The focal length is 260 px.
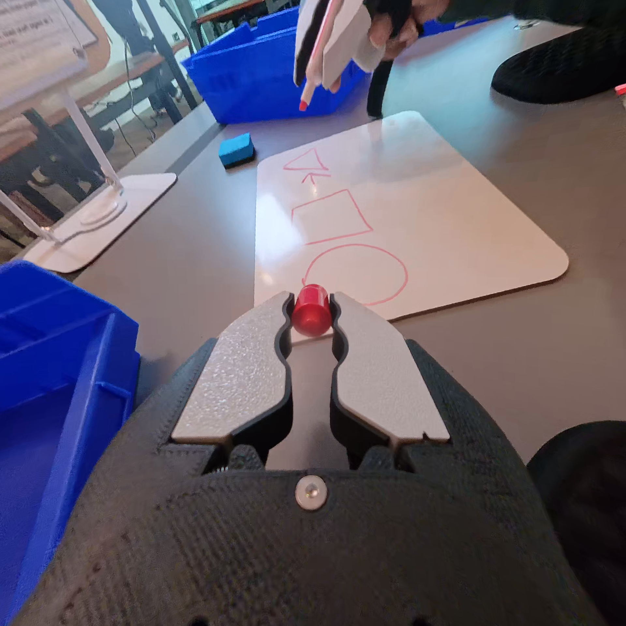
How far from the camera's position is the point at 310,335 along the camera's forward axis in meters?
0.122

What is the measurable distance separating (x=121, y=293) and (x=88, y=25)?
14.08 inches

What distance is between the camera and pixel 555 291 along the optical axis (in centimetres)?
17.1

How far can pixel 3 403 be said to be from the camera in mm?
225

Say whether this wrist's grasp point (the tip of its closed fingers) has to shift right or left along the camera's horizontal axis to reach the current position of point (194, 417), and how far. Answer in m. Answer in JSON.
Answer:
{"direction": "left", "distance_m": 0.030}

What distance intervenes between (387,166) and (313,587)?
343mm

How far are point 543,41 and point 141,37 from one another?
2.599 m

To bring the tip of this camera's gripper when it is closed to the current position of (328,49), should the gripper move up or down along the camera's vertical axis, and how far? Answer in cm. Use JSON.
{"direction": "up", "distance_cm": 21.3}

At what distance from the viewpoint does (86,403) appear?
14.8 cm

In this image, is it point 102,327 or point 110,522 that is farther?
point 102,327

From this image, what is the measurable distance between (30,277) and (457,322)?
0.273 metres

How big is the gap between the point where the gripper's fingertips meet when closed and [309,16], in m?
0.275

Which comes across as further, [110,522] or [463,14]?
[463,14]

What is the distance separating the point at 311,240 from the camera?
0.851 feet

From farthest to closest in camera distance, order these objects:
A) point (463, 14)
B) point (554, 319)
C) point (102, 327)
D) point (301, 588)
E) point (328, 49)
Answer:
1. point (463, 14)
2. point (328, 49)
3. point (102, 327)
4. point (554, 319)
5. point (301, 588)

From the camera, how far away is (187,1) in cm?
441.4

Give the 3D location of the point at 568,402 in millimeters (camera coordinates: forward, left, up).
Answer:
(136, -132, -46)

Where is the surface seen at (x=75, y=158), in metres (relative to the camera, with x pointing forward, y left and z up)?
(1.215, 1.100, 0.716)

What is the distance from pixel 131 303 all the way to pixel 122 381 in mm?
130

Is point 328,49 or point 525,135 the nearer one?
point 328,49

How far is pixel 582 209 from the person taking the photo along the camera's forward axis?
20.1cm

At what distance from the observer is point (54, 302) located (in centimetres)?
17.7

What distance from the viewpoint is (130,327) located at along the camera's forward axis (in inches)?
8.03

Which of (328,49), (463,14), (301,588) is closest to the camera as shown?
(301,588)

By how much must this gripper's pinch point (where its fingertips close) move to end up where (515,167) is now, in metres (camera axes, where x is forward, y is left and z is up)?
(0.101, -0.190, 0.127)

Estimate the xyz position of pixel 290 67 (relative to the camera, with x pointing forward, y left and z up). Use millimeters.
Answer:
(394, 33, 369)

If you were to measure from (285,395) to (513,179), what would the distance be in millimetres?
289
